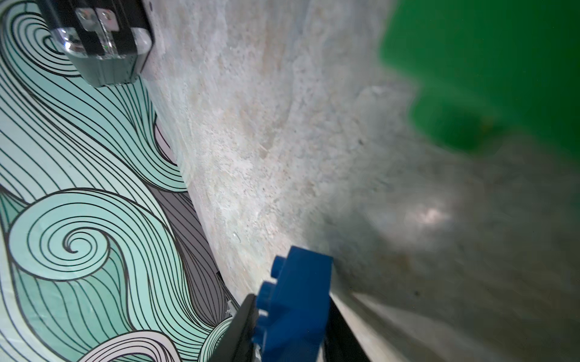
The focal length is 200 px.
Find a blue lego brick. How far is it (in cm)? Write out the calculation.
Pixel: (288, 332)
Endpoints: (256, 302), (328, 308)
Span in the image = sqrt((328 - 256)**2 + (308 - 302)**2) = 72 px
Physical span ~ 2.7 cm
Depth = focal length * physical span / span in the image = 200 * 2.7 / 72 = 7.5 cm
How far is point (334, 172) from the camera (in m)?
0.072
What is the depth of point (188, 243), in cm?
42.4
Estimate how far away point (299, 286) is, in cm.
7.9
